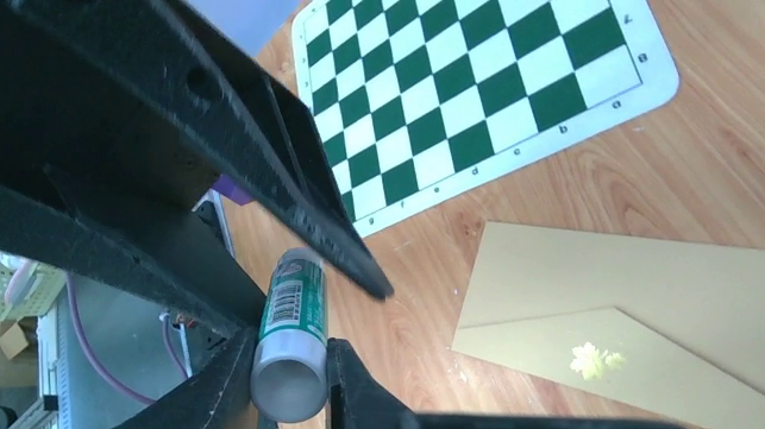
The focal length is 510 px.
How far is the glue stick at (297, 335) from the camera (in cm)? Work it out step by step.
Actual span: about 1.7 cm
Edge pixels: (259, 335), (326, 335)
Span in the image = 326 - 259 = 67 px
Depth = focal length * actual span / span in the image = 510 * 1.7 / 67 = 12.9 cm
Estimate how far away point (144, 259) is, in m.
0.144
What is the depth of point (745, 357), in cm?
29.3
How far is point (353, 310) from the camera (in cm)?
49.9
